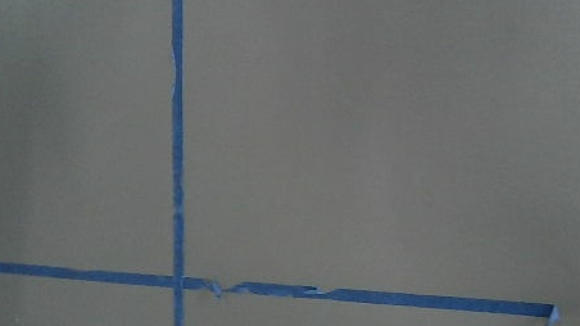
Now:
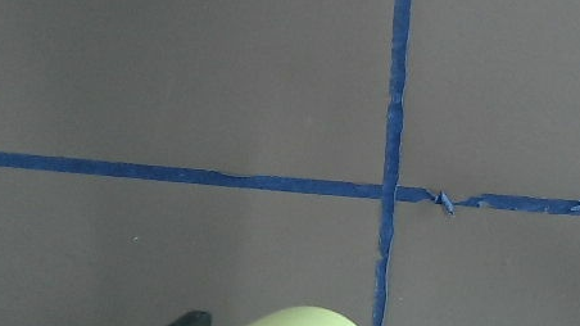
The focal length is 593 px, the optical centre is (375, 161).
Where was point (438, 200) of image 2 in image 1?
[210, 288]
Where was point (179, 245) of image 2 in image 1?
[42, 325]
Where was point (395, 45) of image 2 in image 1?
[176, 172]
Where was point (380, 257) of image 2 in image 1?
out of view
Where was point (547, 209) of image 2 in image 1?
[291, 294]
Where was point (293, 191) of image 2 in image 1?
[114, 282]
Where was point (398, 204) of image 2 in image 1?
[185, 292]
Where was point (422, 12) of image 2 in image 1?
[192, 148]
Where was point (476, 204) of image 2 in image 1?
[239, 291]
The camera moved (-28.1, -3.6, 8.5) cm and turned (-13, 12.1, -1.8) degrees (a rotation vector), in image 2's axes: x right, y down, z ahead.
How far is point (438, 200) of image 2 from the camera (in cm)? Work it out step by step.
In image 1: (210, 288)
Lens distortion: small
Without the rotation = (210, 288) rotated by (13, -12.1, 1.8) degrees = (67, 148)
Shift in x = 67 − 438 = -371 px
Pixels from centre = 67 − 375 = -308 px
Depth = (focal length × move right − pixels from centre × move ahead) / shift = (593 × (-28.1) − (-308) × 8.5) / (-371) = (-16663.3 − (-2618)) / (-371) = -14045.3 / (-371) = 37.9 cm
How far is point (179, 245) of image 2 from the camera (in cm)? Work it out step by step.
In image 1: (42, 325)
Lens distortion: small
Without the rotation = (42, 325) rotated by (13, -12.1, 1.8) degrees = (-134, 187)
Shift in x = -134 − 179 = -313 px
Pixels from centre = -134 − 375 = -509 px
Depth = (focal length × move right − pixels from centre × move ahead) / shift = (593 × (-28.1) − (-509) × 8.5) / (-313) = (-16663.3 − (-4326.5)) / (-313) = -12336.8 / (-313) = 39.4 cm
